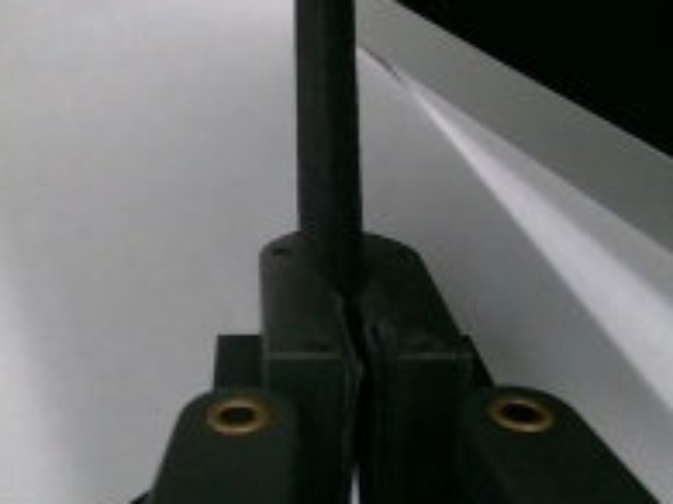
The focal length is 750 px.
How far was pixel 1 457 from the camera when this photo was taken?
0.507ft

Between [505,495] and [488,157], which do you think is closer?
[505,495]

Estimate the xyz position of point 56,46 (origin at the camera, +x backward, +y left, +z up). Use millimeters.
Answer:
(-223, 86, 63)

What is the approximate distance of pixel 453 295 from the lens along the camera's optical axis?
0.588 ft

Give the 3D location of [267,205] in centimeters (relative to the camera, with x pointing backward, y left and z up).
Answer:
(-19.2, 1.8, 1.2)

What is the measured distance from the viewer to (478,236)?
18.8cm

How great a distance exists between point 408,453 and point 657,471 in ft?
0.331

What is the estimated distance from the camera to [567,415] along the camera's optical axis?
0.240 ft

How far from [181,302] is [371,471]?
10.2 centimetres

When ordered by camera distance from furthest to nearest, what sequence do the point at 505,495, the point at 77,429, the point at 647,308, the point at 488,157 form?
1. the point at 488,157
2. the point at 647,308
3. the point at 77,429
4. the point at 505,495

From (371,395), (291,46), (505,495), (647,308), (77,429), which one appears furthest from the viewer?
(291,46)

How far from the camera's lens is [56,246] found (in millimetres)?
184

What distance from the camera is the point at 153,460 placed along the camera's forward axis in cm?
15.6

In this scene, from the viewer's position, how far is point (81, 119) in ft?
0.679

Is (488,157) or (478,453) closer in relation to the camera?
(478,453)

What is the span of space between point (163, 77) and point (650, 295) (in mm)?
142

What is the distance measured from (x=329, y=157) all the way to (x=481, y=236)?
0.332ft

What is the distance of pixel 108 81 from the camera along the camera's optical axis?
21.5 cm

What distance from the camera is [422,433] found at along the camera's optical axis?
3.09 inches

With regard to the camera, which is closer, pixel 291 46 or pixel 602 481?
pixel 602 481

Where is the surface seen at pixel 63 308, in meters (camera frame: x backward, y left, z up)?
(-0.174, 0.065, -0.014)

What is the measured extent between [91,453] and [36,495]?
1.4 cm

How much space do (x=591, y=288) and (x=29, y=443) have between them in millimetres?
132
